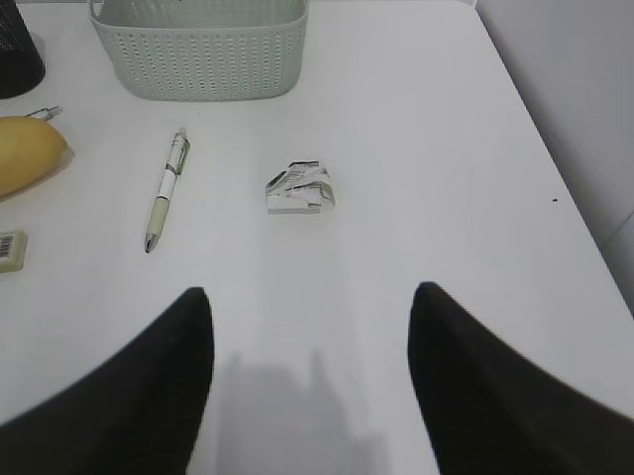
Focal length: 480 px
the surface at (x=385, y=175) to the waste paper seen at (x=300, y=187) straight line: 8.2 centimeters
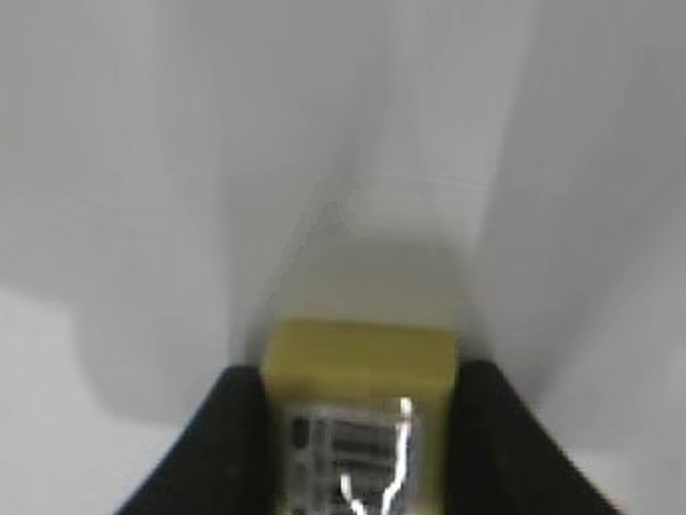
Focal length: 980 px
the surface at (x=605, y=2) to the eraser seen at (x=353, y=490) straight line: 5.6 centimeters
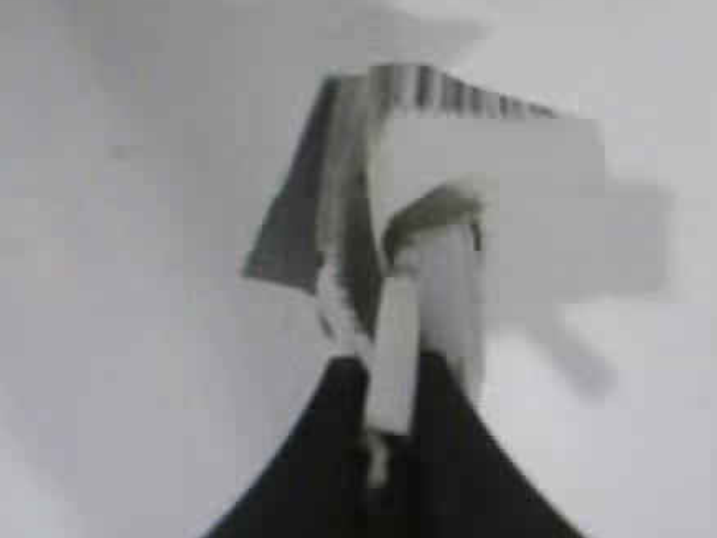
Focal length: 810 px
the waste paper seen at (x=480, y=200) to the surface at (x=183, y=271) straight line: 5.1 centimeters
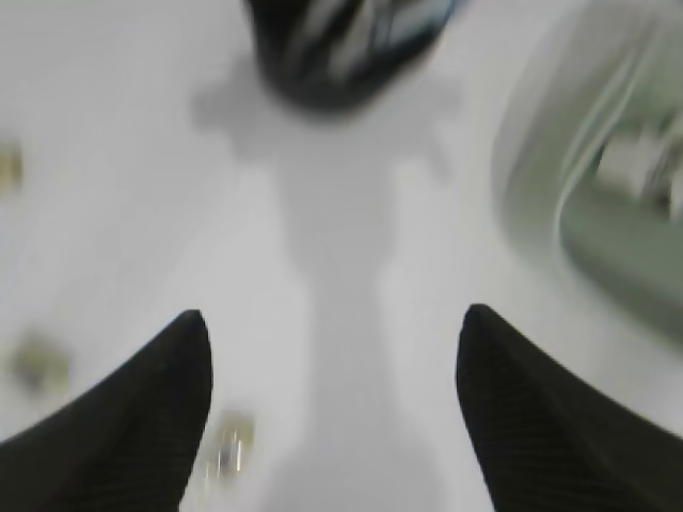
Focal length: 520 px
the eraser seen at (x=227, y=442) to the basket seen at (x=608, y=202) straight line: 26.2 centimeters
